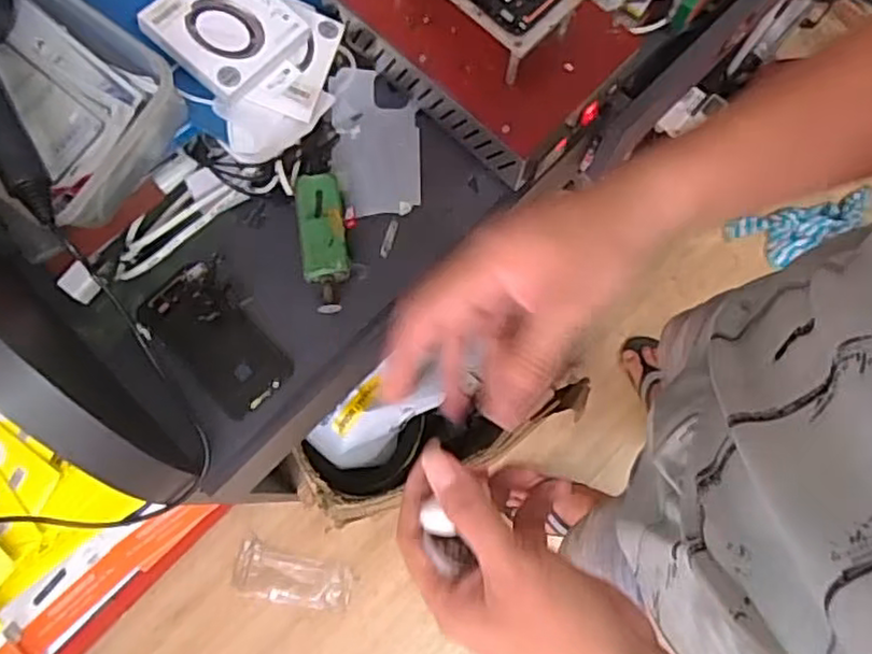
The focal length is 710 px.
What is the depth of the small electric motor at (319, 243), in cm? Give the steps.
Edge pixels: (315, 173), (332, 314)
Physical span ≈ 13.1 cm
Apparent span = √((332 − 315)² + (314 − 173)²) = 142 px
Distance from the camera = focal length × physical span / apparent span = 710 × 13.1 / 142 = 65.5 cm
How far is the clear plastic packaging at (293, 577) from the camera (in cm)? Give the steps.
Edge pixels: (235, 561), (349, 598)
Physical span ≈ 22.5 cm
Apparent span = √((349 − 235)² + (598 − 561)²) = 120 px
Distance from the camera = focal length × physical span / apparent span = 710 × 22.5 / 120 = 133.1 cm
